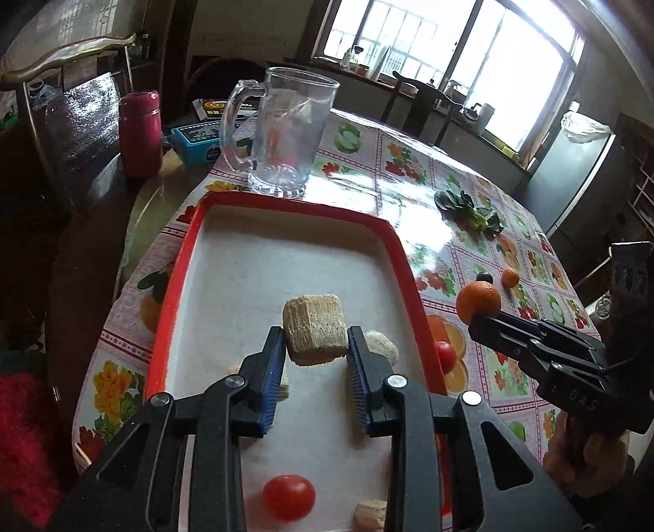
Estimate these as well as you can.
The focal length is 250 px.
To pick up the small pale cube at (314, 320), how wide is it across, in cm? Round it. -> Approx. 3 cm.
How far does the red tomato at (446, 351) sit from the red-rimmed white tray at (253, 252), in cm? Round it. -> Approx. 20 cm.
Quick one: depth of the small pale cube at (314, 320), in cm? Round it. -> Approx. 11 cm.
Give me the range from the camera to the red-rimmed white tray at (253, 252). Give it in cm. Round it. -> Approx. 23 cm.
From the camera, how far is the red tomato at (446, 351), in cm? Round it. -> Approx. 19 cm.
